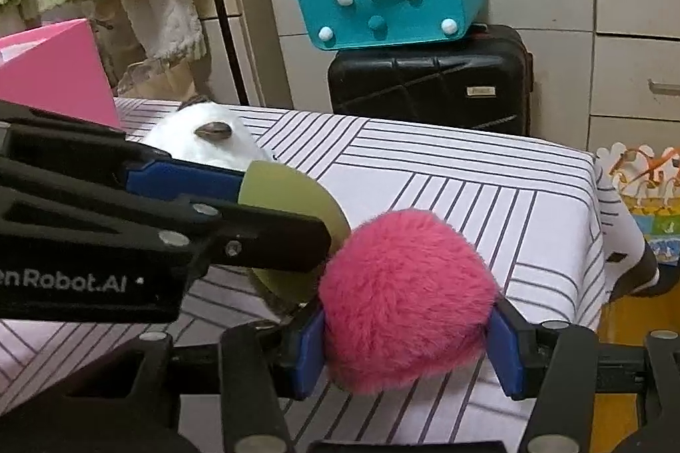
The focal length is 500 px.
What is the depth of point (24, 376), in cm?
17.0
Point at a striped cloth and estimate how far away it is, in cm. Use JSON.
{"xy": [537, 208], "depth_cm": 24.4}
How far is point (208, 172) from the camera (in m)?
0.16
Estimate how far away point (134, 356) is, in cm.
8.7
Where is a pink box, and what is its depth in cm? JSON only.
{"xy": [52, 69], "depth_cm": 28.1}
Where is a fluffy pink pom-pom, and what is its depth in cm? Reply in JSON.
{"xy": [407, 295], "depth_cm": 13.4}
